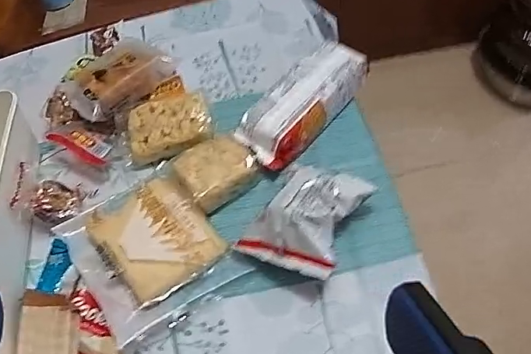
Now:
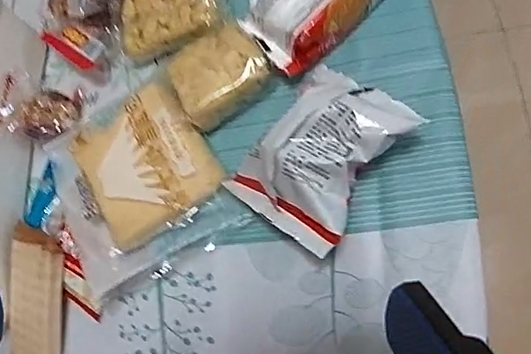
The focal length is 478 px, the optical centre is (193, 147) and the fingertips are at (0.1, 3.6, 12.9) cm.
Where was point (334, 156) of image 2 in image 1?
[323, 211]
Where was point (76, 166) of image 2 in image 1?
[94, 239]
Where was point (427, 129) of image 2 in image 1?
[375, 201]
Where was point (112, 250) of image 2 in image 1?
[130, 308]
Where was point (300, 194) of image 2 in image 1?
[303, 239]
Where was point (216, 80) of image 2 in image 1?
[218, 173]
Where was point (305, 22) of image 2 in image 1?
[286, 130]
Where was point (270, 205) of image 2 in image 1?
[275, 254]
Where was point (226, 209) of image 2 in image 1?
[231, 268]
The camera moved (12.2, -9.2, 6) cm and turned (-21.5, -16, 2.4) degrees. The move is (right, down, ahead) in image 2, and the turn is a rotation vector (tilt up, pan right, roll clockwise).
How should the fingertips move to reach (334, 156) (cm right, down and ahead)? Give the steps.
Same point in image 1: (323, 211)
Lens distortion: small
With the camera's turn undone = (323, 211) rotated by (21.5, 16, -2.4) degrees = (489, 14)
Disparity in x = 489 - 334 = 155 px
Pixels from centre = 489 - 193 = 296 px
Depth = (focal length × move right - pixels from centre × move ahead) / disparity = (478 × 12.2 - 296 × 6) / 155 = (5831.6 - 1776) / 155 = 4055.6 / 155 = 26.2 cm
Right of the camera ≈ 8.0 cm
Down from the camera ≈ 0.5 cm
From the fingertips = (right, down, depth) - fingertips = (8.0, 0.5, 26.2) - (0.1, 3.6, 12.9) = (7.9, -3.1, 13.3) cm
Would closing now pinch that exact spot? no
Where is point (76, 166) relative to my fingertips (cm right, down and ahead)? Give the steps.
Same point in image 1: (94, 239)
Lens distortion: small
With the camera's turn undone = (94, 239) rotated by (21.5, 16, -2.4) degrees = (231, 58)
Disparity in x = 231 - 76 = 155 px
Pixels from centre = 231 - 193 = 38 px
Depth = (focal length × move right - pixels from centre × move ahead) / disparity = (478 × 12.2 - 38 × 6) / 155 = (5831.6 - 228) / 155 = 5603.6 / 155 = 36.2 cm
Right of the camera ≈ -9.0 cm
Down from the camera ≈ 1.5 cm
From the fingertips = (right, down, depth) - fingertips = (-9.0, 1.5, 36.2) - (0.1, 3.6, 12.9) = (-9.1, -2.1, 23.3) cm
Would closing now pinch that exact spot? no
